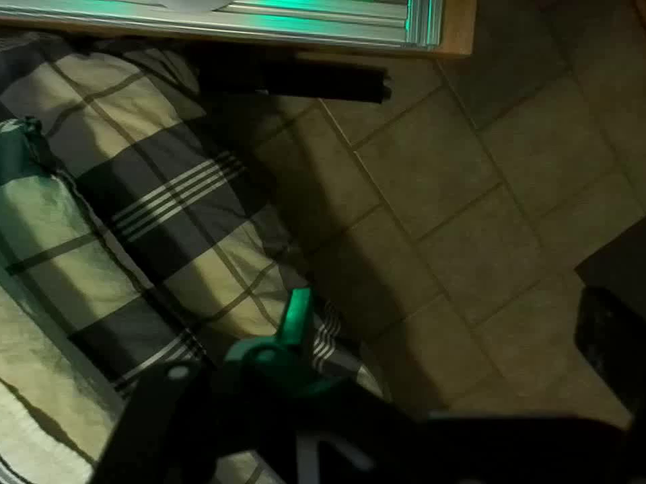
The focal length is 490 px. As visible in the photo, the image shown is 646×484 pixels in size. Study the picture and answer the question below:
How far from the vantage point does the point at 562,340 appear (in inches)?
60.08

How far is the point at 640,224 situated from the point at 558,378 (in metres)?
0.548

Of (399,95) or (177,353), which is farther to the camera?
(399,95)

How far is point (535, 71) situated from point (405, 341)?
0.865 metres

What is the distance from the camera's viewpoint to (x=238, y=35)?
542 mm

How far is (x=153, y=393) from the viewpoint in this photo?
0.103m

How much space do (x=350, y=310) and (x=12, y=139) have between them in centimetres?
109.4

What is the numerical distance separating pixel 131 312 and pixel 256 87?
789mm

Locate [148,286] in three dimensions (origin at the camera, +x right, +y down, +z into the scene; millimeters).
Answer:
(-188, 49, 548)

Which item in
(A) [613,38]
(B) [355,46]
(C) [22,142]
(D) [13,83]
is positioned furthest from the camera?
(A) [613,38]

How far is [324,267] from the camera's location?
144.9cm

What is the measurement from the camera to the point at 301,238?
142.6 centimetres

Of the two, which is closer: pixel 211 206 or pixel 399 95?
pixel 211 206

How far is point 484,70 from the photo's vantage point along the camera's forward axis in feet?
4.370

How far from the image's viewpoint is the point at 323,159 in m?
1.375

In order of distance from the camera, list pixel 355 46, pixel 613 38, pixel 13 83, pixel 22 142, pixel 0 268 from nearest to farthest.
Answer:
pixel 0 268 < pixel 22 142 < pixel 355 46 < pixel 13 83 < pixel 613 38

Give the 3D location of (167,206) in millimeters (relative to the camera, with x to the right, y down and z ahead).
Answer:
(-199, -46, 650)

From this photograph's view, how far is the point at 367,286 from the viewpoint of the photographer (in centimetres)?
146.4

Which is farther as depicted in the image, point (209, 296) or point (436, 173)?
point (436, 173)

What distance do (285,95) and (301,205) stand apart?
31.4 cm

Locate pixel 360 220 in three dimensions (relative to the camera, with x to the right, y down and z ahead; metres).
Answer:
(0.108, -0.061, 1.417)

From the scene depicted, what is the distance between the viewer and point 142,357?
20.47 inches

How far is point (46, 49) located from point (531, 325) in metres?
1.414
